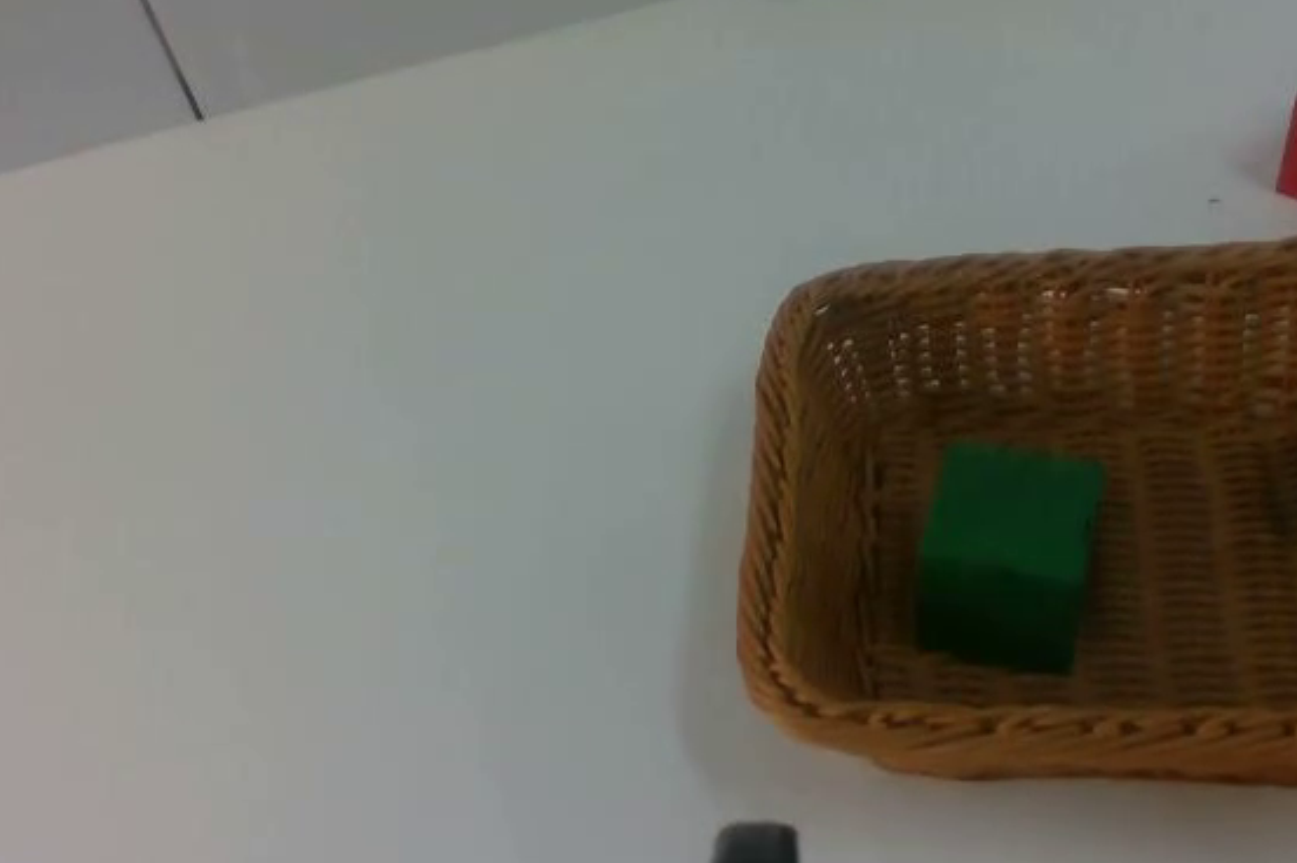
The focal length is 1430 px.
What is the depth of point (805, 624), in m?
0.426
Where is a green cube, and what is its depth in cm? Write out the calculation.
Location: (1012, 549)
Edges: (990, 665), (1020, 449)
Apparent size = √((1020 - 990)² + (665 - 449)²) = 218 px
Actual size ≈ 6.8 cm
Distance = focal length · actual size / apparent size = 1430 · 6.8 / 218 = 44.6 cm
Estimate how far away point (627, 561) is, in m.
0.510
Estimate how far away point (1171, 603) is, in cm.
46.5
